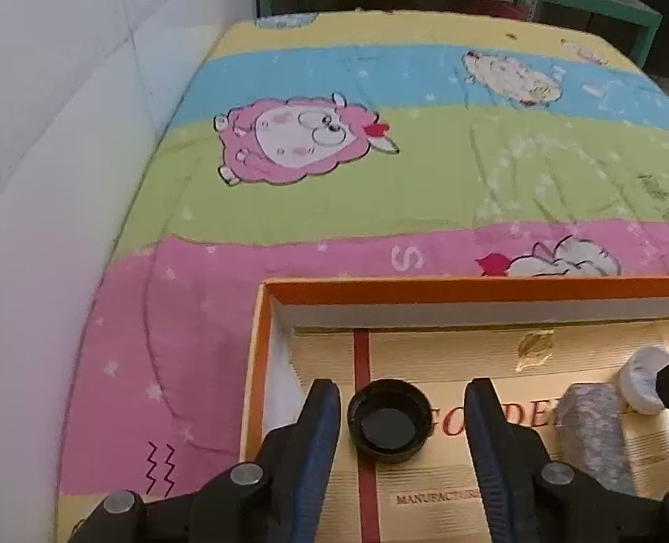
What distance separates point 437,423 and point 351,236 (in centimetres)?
10.4

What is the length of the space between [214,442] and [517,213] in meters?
0.192

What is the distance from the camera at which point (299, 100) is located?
1.029ft

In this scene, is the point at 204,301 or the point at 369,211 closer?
the point at 204,301

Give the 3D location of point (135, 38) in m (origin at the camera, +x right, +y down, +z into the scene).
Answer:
(-0.145, -0.159, 0.249)

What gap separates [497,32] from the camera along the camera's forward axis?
0.419 metres

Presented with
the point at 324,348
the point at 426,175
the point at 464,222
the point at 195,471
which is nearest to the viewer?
the point at 195,471

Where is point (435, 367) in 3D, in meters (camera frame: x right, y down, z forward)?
(0.040, 0.038, 0.168)

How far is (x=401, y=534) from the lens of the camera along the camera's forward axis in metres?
0.126

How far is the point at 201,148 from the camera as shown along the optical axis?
0.279 meters

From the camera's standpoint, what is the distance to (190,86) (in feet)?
1.151

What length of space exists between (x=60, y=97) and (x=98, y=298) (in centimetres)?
10.6

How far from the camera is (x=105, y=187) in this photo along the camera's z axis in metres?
0.231

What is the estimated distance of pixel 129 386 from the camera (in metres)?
0.170

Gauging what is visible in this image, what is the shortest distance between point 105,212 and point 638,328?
29.3 centimetres

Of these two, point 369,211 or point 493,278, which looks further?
point 369,211

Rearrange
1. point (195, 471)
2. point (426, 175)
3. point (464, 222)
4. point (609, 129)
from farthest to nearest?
point (609, 129)
point (426, 175)
point (464, 222)
point (195, 471)

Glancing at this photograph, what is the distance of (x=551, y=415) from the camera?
149 mm

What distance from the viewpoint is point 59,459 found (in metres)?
0.156

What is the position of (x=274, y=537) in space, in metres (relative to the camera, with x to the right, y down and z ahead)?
(-0.013, 0.047, 0.067)

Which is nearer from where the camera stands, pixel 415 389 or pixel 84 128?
pixel 415 389

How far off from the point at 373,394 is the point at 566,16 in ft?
6.990

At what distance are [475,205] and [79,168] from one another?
22.0cm
